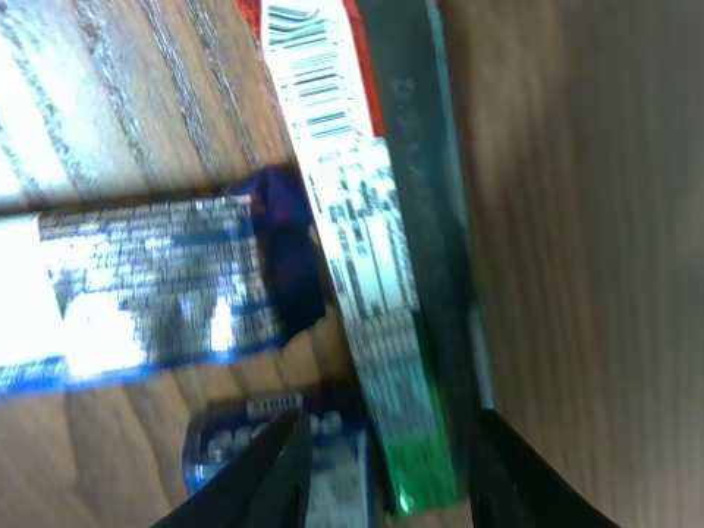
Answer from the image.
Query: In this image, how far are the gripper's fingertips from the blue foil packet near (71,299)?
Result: 62 millimeters
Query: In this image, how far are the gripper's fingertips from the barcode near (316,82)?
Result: 67 millimeters
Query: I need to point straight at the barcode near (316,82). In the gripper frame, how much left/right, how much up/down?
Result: left 11 millimeters and up 64 millimeters
